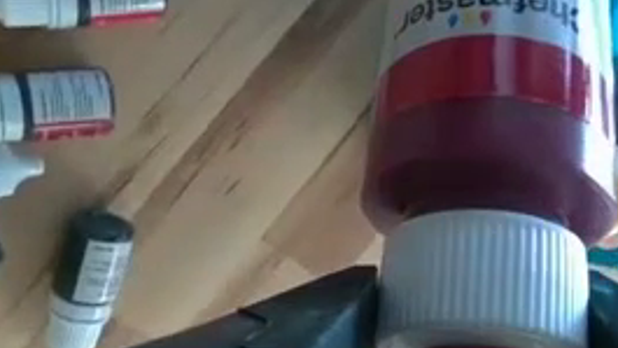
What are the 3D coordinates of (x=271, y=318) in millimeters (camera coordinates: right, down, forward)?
(-3, 15, 79)

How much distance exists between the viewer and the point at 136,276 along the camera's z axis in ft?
0.837

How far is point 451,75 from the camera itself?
0.308 feet

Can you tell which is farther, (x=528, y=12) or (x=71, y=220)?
(x=71, y=220)

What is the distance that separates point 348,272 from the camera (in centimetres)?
10.5

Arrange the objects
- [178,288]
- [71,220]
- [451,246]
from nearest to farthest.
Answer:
1. [451,246]
2. [71,220]
3. [178,288]

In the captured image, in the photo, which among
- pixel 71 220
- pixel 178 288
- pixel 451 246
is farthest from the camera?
pixel 178 288

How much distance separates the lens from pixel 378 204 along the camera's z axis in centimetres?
10.0

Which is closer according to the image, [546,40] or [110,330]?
[546,40]

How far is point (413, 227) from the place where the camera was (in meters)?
0.089

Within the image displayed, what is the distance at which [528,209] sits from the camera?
8.9 cm

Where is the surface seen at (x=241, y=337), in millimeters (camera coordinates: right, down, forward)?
(-6, 15, 72)

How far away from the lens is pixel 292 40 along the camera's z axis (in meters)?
0.253

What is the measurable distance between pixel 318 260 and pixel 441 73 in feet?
0.661

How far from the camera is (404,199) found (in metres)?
0.096

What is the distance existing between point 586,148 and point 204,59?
0.167m

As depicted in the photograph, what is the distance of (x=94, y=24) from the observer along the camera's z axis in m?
0.207

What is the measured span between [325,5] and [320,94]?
0.031m

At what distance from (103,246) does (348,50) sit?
0.342 feet

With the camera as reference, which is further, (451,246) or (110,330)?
(110,330)

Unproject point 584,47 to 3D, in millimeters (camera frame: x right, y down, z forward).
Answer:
(37, -17, 97)

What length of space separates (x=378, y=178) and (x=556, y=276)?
26 mm

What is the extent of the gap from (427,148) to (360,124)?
7.43 inches
